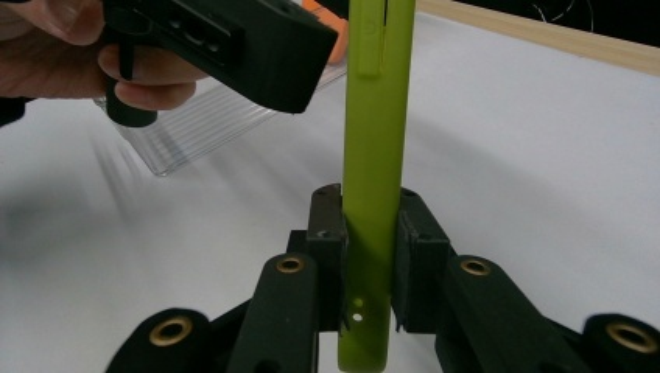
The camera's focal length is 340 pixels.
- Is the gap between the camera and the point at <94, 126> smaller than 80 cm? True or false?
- true
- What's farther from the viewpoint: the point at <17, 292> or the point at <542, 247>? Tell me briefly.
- My answer is the point at <17, 292>.
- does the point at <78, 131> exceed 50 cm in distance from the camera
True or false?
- false
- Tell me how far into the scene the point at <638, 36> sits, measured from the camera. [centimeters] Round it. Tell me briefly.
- That's 115 cm.
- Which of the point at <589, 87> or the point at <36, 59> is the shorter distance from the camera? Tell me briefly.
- the point at <36, 59>
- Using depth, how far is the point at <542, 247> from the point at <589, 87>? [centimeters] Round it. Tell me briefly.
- The distance is about 18 cm.
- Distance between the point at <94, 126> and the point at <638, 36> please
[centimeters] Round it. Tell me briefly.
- Roughly 160 cm in a straight line.
